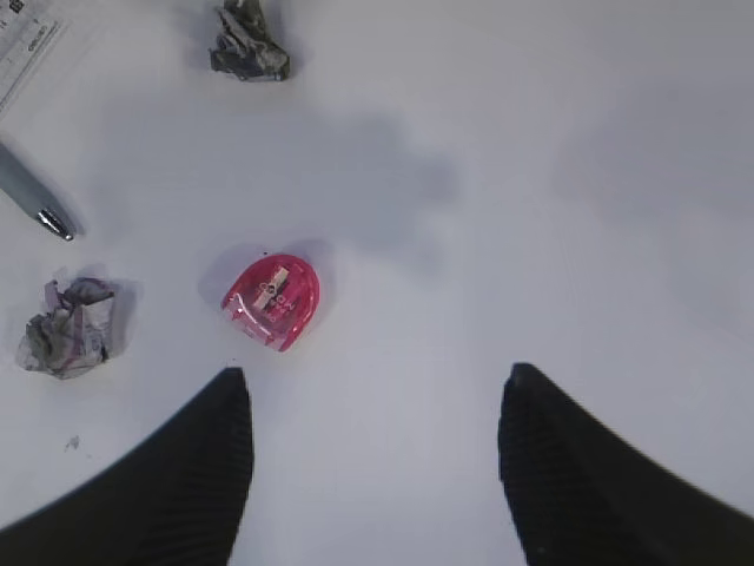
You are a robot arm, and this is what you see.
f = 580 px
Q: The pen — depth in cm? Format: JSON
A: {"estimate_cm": 25.5}
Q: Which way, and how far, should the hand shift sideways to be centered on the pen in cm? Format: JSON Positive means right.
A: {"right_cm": -14.6}
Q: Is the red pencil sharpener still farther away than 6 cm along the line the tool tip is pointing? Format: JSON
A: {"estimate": true}
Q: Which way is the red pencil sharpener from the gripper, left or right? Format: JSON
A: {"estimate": "left"}
